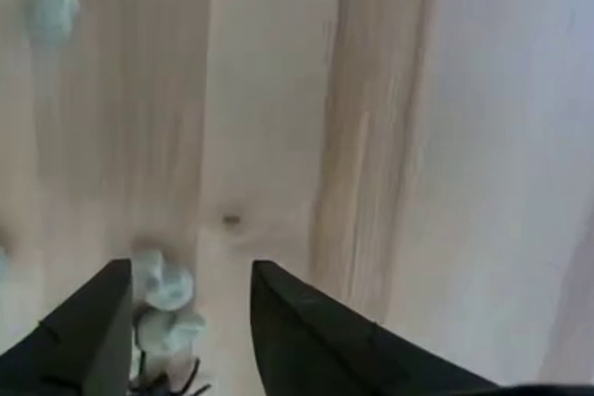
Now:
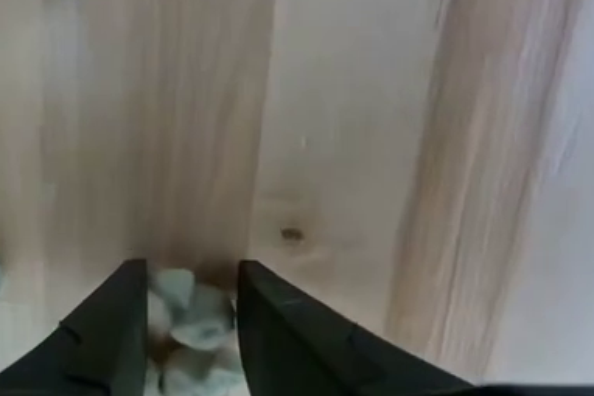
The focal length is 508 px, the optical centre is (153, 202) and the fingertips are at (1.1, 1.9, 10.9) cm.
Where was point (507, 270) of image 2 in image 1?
[394, 241]
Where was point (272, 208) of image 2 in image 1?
[216, 202]
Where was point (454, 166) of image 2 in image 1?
[349, 163]
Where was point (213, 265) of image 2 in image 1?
[174, 246]
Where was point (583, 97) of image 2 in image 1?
[434, 112]
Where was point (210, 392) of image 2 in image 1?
[176, 342]
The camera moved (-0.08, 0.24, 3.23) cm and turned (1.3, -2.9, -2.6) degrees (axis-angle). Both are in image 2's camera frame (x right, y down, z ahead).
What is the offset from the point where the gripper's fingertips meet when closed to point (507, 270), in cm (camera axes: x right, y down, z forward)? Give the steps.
Same point in image 1: (394, 241)
Lens distortion: small
With the camera's turn undone = (394, 241) rotated by (-1.3, 2.9, 2.6) degrees = (425, 266)
Disparity in x = 425 - 507 = -82 px
Pixels from centre = 425 - 153 = 272 px
Depth = (focal length * move right - pixels from centre * move ahead) / disparity = (508 * (-0.08) - 272 * 3.23) / (-82) = (-40.64 - 878.56) / (-82) = -919.2 / (-82) = 11.2 cm
Right of the camera = (x - centre x) * depth / focal length = (507 - 153) * 11.2 / 508 = 7.8 cm
Down from the camera = (y - centre y) * depth / focal length = (270 - 202) * 11.2 / 508 = 1.5 cm
From the fingertips = (right, down, depth) - fingertips = (7.8, 1.5, 11.2) - (1.1, 1.9, 10.9) = (6.7, -0.4, 0.3) cm
Is that point where the fingertips would close? no
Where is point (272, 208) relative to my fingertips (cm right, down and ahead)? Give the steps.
Same point in image 1: (216, 202)
Lens distortion: small
With the camera's turn undone = (216, 202) rotated by (-1.3, 2.9, 2.6) degrees = (242, 217)
Disparity in x = 242 - 272 = -30 px
Pixels from centre = 242 - 153 = 89 px
Depth = (focal length * move right - pixels from centre * move ahead) / disparity = (508 * (-0.08) - 89 * 3.23) / (-30) = (-40.64 - 287.47) / (-30) = -328.11 / (-30) = 10.9 cm
Right of the camera = (x - centre x) * depth / focal length = (272 - 153) * 10.9 / 508 = 2.6 cm
Down from the camera = (y - centre y) * depth / focal length = (208 - 202) * 10.9 / 508 = 0.1 cm
From the fingertips = (right, down, depth) - fingertips = (2.6, 0.1, 10.9) - (1.1, 1.9, 10.9) = (1.5, -1.8, 0.0) cm
Is that point where the fingertips would close? maybe
